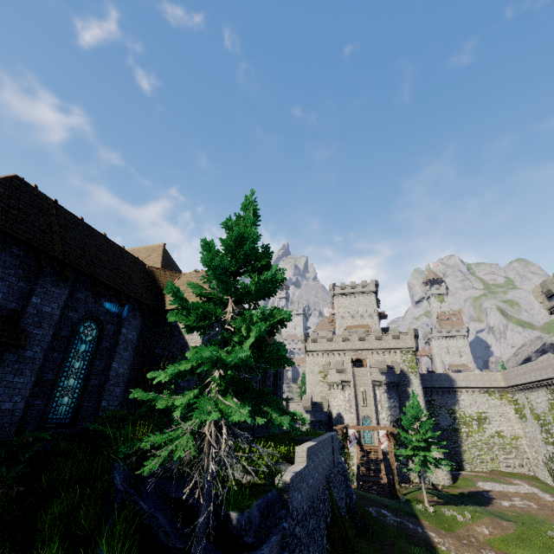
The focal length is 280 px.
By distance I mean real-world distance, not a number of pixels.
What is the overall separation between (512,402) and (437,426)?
1331 centimetres

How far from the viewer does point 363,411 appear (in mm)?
44719

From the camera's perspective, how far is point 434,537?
869 inches

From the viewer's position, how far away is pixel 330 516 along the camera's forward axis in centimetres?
1481

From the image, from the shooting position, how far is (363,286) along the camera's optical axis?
67.6 meters

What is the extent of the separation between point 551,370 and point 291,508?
151ft

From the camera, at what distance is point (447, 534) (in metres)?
23.2

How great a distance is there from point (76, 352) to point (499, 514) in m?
41.3

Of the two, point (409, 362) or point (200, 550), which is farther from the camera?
point (409, 362)

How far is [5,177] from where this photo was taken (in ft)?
32.1

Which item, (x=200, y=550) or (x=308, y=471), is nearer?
(x=200, y=550)

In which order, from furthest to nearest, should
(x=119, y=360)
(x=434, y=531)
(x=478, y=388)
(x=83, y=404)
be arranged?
(x=478, y=388) → (x=434, y=531) → (x=119, y=360) → (x=83, y=404)

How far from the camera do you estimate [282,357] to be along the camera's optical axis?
27.8 ft

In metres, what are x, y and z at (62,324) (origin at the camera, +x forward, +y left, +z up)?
(10.09, 7.81, -1.72)

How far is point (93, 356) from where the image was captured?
437 inches

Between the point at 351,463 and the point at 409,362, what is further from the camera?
the point at 409,362

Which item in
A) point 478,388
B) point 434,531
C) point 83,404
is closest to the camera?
point 83,404

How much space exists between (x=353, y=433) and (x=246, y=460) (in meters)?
29.8

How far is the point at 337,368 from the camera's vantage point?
47719mm

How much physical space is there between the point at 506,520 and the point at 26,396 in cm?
4011

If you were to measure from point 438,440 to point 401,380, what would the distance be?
43.3 ft

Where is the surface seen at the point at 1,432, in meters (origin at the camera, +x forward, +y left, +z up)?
(7.95, 7.91, -4.46)

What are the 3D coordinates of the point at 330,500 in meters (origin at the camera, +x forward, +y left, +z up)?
(15.73, -3.02, -12.71)
